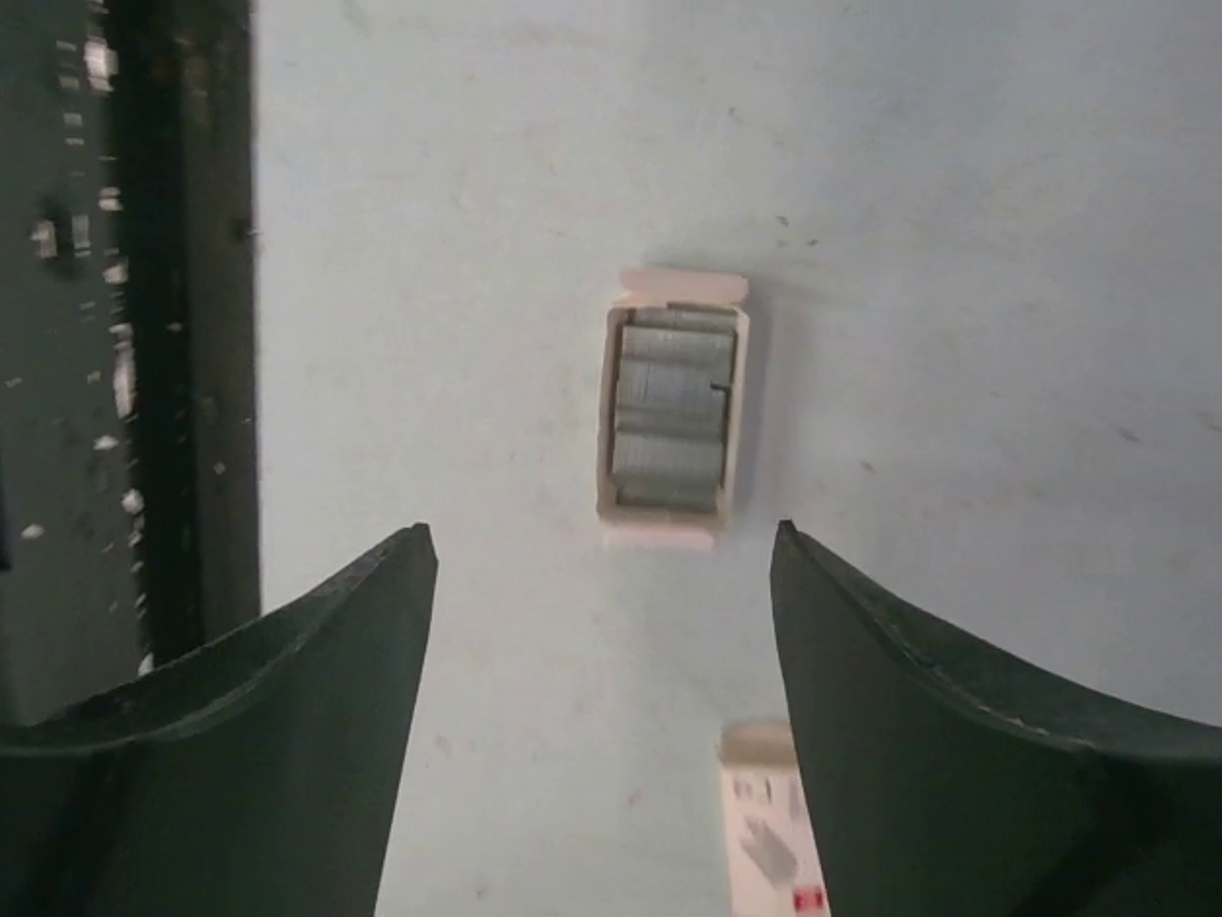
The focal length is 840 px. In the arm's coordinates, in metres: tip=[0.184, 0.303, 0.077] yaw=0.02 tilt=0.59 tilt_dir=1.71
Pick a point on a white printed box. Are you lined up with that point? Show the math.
White printed box: at (775, 879)
Going straight down, the gripper lands at: (621, 439)
Offset right in the image ≈ 0.046 m
Offset up in the image ≈ -0.137 m
Image right, in the arm's axes = (cos(yaw), sin(yaw)) = (cos(0.02), sin(0.02)) = (1.000, 0.020)
Image up, in the arm's axes = (-sin(yaw), cos(yaw)) = (-0.020, 1.000)
Move = offset right · image right + offset up · image up = 0.046 · (1.000, 0.020) + (-0.137) · (-0.020, 1.000) = (0.049, -0.136) m
Goal = tip + move = (0.184, 0.303) + (0.049, -0.136) = (0.233, 0.167) m
Length of the move = √(0.049² + (-0.136)²) = 0.145 m
Lined up (within 0.02 m)? 0.145 ≥ 0.02, so no
